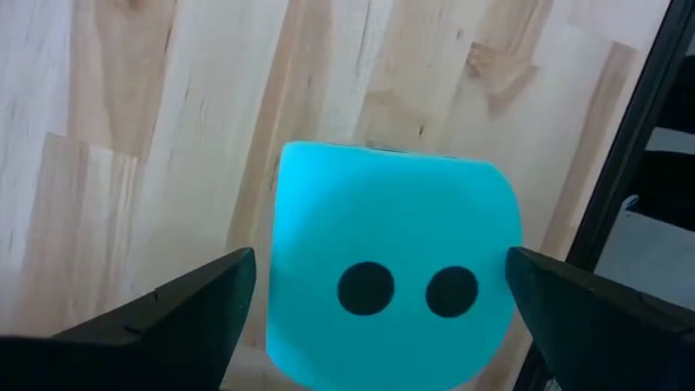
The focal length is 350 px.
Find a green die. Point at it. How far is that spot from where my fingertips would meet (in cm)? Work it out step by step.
Where the fingertips would meet: at (383, 260), depth ≈ 11.0 cm
Green die: at (392, 250), depth ≈ 9.9 cm
Forward = object depth - fingertip depth = 9.9 - 11.0 = -1.1 cm
Right of the fingertips ≈ 0.2 cm
Down from the fingertips ≈ -0.5 cm
Distance = √(forward² + right² + down²) = √((-1.1)² + 0.2² + (-0.5)²) = 1.2 cm
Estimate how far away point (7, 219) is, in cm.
15.7
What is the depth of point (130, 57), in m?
0.151
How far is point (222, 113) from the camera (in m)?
0.161
